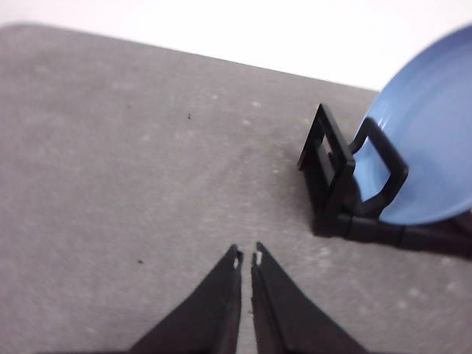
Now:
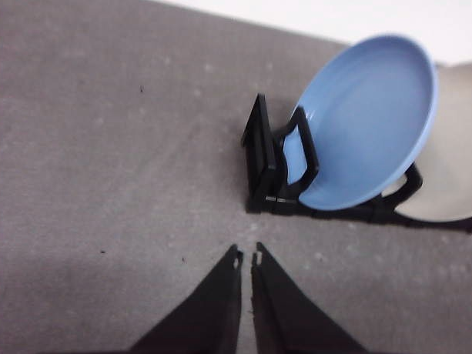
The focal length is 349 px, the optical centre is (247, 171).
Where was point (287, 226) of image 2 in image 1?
[367, 253]
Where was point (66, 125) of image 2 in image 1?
[110, 138]
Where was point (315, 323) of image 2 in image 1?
on the gripper
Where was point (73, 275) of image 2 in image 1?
[101, 285]
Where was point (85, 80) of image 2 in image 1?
[133, 105]
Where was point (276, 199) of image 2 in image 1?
[351, 218]
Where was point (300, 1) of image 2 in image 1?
[344, 54]
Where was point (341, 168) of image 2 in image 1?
[430, 178]
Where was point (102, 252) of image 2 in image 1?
[140, 261]
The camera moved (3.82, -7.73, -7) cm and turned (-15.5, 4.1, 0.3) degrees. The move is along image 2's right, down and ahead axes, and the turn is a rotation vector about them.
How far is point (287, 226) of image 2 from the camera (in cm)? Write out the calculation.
In image 1: (367, 253)
Lens distortion: small
Corrected for the turn = (367, 253) rotated by (15.5, -4.1, -0.3) degrees = (337, 156)
Shift in y = 156 - 226 = -70 px
Pixels from centre = 156 - 171 = -15 px
Depth = (focal length × move down - pixels from centre × move ahead) / shift = (349 × (-7.73) - (-15) × (-7)) / (-70) = (-2697.77 - 105) / (-70) = -2802.77 / (-70) = 40.0 cm
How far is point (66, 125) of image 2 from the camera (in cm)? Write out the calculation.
In image 1: (110, 138)
Lens distortion: small
Corrected for the turn = (110, 138) rotated by (15.5, -4.1, -0.3) degrees = (69, 36)
Shift in y = 36 - 125 = -89 px
Pixels from centre = 36 - 171 = -135 px
Depth = (focal length × move down - pixels from centre × move ahead) / shift = (349 × (-7.73) - (-135) × (-7)) / (-89) = (-2697.77 - 945) / (-89) = -3642.77 / (-89) = 40.9 cm
